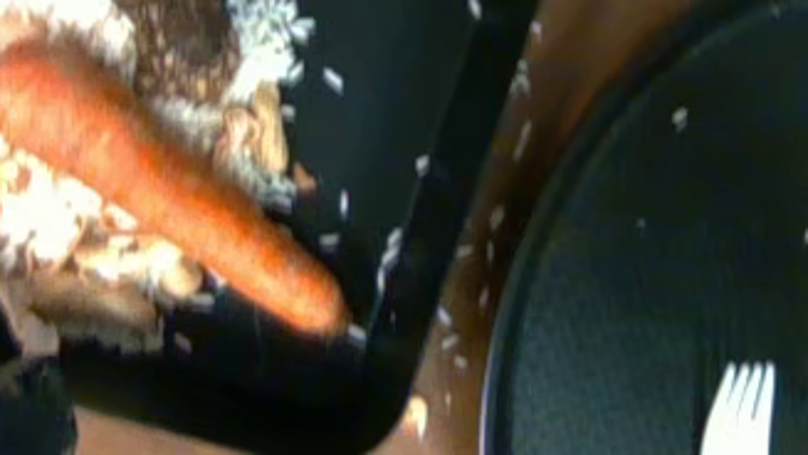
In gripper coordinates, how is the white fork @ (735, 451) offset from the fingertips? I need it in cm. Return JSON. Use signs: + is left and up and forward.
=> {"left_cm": -10.2, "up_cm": -16.5, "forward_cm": 13.4}
